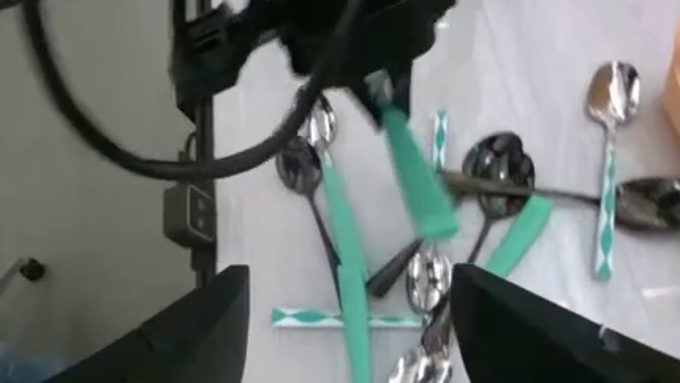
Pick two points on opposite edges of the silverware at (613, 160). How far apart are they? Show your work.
Actual size ≈ 14.4 cm
Opposite edges: (613, 62), (613, 241)
Apparent size = 241 - 62 = 179 px
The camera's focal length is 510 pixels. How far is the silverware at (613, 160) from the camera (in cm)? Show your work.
Depth = focal length · actual size / apparent size = 510 · 14.4 / 179 = 41.0 cm
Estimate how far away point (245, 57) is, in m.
0.240
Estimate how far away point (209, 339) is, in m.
0.074
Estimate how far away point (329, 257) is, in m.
0.428
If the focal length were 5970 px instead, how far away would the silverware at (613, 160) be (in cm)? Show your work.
Depth = focal length · actual size / apparent size = 5970 · 14.4 / 179 = 480.3 cm
